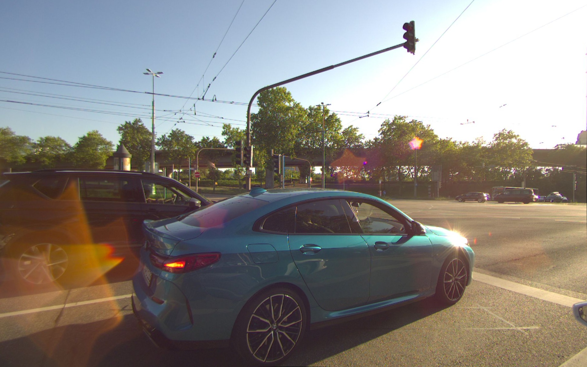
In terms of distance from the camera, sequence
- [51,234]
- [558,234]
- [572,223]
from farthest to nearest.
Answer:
[572,223] > [558,234] > [51,234]

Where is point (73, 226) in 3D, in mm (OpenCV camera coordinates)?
(-3249, 574, 4399)

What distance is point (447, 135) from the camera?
69806 mm

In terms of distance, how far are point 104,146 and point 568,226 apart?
293 ft

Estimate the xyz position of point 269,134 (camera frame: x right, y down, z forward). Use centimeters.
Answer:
(-422, -795, 4851)

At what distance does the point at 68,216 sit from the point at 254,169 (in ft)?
219

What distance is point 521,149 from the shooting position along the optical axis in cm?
7819

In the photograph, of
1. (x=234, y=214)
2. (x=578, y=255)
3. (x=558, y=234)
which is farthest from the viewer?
(x=558, y=234)

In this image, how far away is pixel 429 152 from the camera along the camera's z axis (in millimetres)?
65098

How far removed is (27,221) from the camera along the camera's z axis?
4.21m

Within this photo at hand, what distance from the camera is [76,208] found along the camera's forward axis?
176 inches

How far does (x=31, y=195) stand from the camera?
4.30 metres

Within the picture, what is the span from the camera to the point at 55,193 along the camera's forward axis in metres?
4.37

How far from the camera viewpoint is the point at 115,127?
6658 centimetres

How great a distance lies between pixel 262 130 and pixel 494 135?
66193 millimetres

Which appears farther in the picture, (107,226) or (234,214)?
(107,226)

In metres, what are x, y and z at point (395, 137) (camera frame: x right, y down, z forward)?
(22.87, -10.65, 68.74)

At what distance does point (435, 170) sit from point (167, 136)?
61751 mm

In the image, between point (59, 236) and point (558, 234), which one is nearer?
point (59, 236)

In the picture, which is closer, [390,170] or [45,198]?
[45,198]

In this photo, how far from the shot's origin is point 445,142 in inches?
2728

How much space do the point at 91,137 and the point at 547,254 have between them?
286 ft

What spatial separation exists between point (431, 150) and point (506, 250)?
64.4 meters
